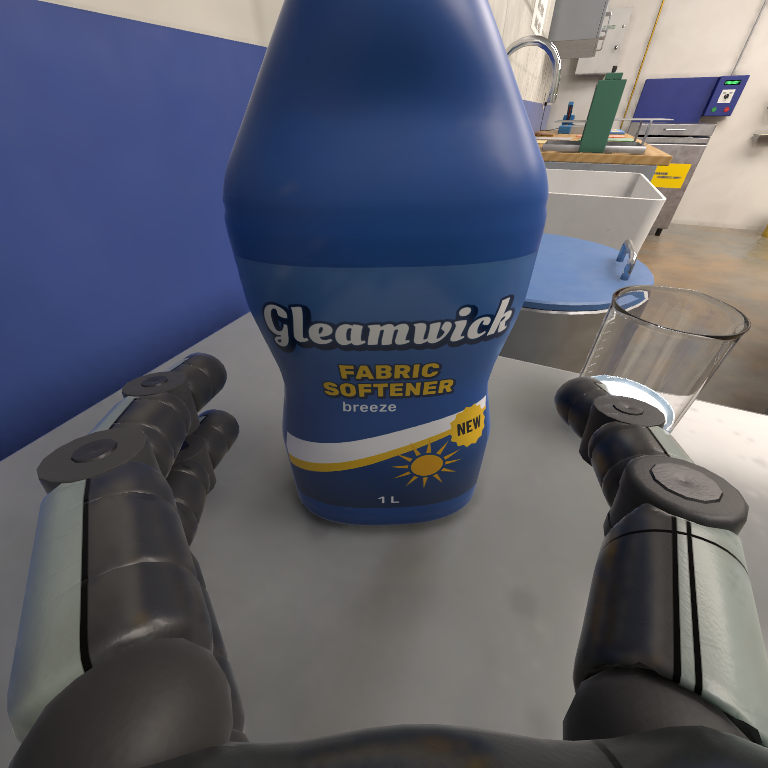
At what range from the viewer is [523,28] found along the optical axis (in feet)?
5.21

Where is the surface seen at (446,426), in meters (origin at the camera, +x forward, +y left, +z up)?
(0.155, -0.028, -0.019)

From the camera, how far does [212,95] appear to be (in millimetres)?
346

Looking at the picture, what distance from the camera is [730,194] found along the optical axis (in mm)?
3736

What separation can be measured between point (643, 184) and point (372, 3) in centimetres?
153.0

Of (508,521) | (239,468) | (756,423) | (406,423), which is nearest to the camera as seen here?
(406,423)

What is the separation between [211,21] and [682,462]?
1.641 ft

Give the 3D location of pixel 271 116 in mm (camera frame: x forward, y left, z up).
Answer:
(92, 30, 71)

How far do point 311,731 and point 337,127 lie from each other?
0.21 metres

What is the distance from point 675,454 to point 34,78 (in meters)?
0.41

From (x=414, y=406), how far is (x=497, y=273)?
6.2cm

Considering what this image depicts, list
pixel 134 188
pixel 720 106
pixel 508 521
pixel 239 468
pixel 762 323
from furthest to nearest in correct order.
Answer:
pixel 720 106 → pixel 762 323 → pixel 134 188 → pixel 239 468 → pixel 508 521

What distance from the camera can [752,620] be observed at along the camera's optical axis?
0.05 meters

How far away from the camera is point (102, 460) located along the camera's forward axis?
0.07 meters

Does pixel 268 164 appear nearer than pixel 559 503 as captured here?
Yes

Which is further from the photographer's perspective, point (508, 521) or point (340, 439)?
point (508, 521)

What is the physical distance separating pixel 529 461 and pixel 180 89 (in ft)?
1.45

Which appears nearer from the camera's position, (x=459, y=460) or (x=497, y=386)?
(x=459, y=460)

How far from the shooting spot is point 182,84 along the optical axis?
318 mm

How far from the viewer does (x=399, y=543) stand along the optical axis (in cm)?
19.4

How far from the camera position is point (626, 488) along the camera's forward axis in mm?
76

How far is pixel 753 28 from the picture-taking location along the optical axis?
10.088 feet

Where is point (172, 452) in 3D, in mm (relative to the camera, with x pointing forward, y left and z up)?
(82, 50, -16)
